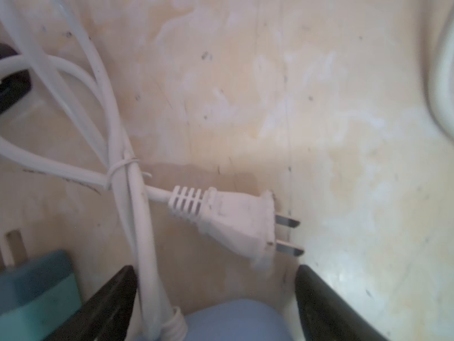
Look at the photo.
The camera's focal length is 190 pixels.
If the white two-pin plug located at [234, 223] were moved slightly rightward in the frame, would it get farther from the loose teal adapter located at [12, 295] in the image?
Yes
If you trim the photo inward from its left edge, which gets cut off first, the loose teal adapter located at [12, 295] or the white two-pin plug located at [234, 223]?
The loose teal adapter
